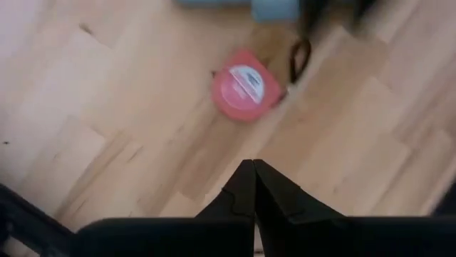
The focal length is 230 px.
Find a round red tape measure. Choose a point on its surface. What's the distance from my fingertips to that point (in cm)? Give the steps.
Where the fingertips would meet: pixel (251, 171), depth ≈ 11.0 cm
Round red tape measure: pixel (246, 86), depth ≈ 22.5 cm
Forward = object depth - fingertip depth = 22.5 - 11.0 = 11.5 cm
Right of the fingertips ≈ 0.6 cm
Down from the fingertips ≈ -6.2 cm
Distance = √(forward² + right² + down²) = √(11.5² + 0.6² + (-6.2)²) = 13.1 cm
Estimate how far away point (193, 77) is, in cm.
23.7
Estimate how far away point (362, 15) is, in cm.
24.0
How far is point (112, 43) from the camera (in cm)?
23.3
